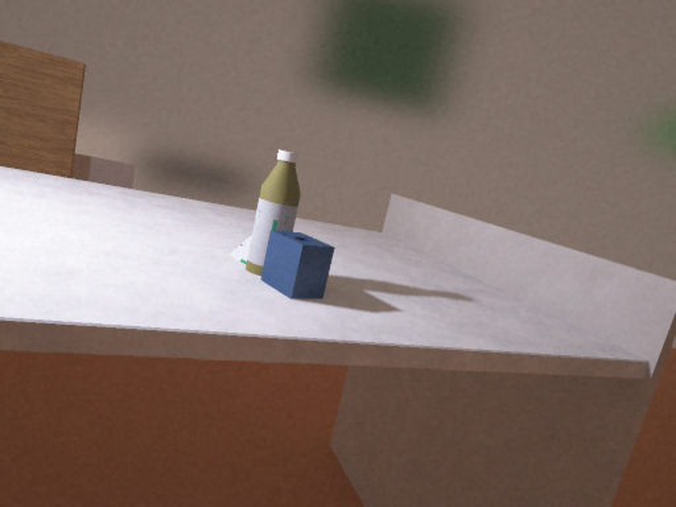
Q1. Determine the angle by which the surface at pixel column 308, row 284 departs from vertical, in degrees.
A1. about 0°

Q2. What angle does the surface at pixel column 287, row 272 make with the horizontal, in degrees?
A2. about 90°

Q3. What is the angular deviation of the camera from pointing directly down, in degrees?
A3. about 80°

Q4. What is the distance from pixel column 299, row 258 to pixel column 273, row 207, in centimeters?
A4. about 10.5 cm

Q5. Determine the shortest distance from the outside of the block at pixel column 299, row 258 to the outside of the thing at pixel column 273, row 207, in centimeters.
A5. about 1.0 cm

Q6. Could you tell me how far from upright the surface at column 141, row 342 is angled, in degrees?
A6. about 0°

